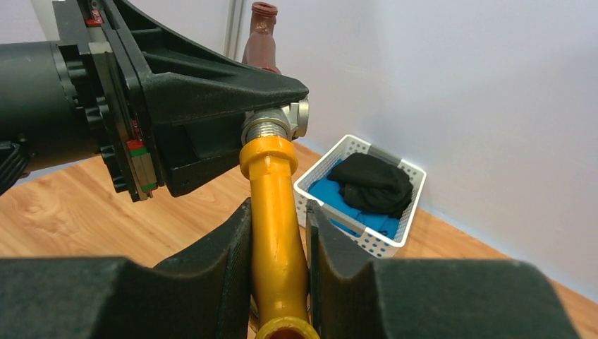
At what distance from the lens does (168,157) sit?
15.2 centimetres

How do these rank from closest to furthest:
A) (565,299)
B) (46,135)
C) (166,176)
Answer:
1. (46,135)
2. (166,176)
3. (565,299)

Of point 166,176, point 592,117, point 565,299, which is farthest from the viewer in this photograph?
point 565,299

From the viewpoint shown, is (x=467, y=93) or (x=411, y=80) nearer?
(x=467, y=93)

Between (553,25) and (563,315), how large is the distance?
669 millimetres

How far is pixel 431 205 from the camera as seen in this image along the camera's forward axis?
0.729m

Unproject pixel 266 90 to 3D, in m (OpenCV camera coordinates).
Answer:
(-0.015, -0.038, 0.148)

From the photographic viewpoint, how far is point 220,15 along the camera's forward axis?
2.454ft

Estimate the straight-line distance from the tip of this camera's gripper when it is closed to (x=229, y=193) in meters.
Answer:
0.471

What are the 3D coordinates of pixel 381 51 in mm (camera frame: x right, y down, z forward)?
(184, -251, 653)

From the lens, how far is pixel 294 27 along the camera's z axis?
726 mm

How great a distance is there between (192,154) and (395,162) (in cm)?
63.7

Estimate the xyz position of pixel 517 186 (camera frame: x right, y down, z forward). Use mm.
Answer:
(457, 40, 621)

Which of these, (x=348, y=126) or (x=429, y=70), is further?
(x=348, y=126)

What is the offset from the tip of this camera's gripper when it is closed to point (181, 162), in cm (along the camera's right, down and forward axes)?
(-5.1, -2.2, 0.2)

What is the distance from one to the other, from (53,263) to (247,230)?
3.03 inches

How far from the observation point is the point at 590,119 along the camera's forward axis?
52.6cm

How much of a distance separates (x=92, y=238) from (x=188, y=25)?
0.497 metres

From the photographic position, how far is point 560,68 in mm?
518

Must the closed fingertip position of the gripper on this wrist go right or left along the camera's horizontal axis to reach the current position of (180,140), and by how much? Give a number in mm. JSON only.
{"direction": "left", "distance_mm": 55}

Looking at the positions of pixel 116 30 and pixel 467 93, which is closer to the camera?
pixel 116 30

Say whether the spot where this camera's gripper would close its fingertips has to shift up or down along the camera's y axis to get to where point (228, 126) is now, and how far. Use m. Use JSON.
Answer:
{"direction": "up", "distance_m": 0.043}

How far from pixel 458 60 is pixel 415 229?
14.03 inches

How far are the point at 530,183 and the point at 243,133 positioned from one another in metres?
0.680

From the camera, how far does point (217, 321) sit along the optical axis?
6.6cm

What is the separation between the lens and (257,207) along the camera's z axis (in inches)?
4.88

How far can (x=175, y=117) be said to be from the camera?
12.6cm
